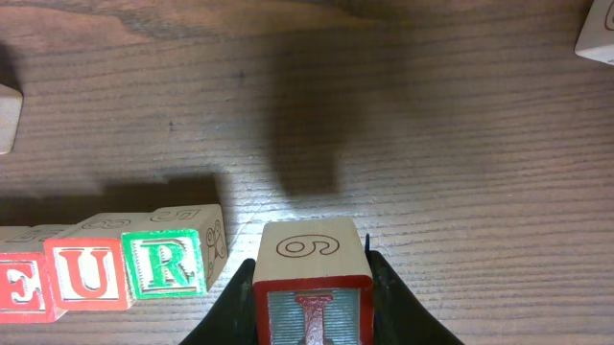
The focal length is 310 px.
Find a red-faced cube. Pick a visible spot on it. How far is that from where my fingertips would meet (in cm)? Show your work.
Where the fingertips would meet: pixel (303, 285), depth ~ 9.5 cm
Red-faced cube: pixel (29, 307), depth ~ 12.1 cm
Forward = object depth - fingertip depth = 12.1 - 9.5 = 2.6 cm
Right of the fingertips ~ -10.8 cm
Down from the fingertips ~ 1.9 cm
Total distance = sqrt(forward**2 + right**2 + down**2) = sqrt(2.6**2 + (-10.8)**2 + 1.9**2) = 11.3 cm
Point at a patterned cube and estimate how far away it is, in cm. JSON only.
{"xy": [83, 252], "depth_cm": 11.6}
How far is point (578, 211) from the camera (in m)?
0.141
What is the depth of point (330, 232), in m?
0.097
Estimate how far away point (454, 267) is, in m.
0.147
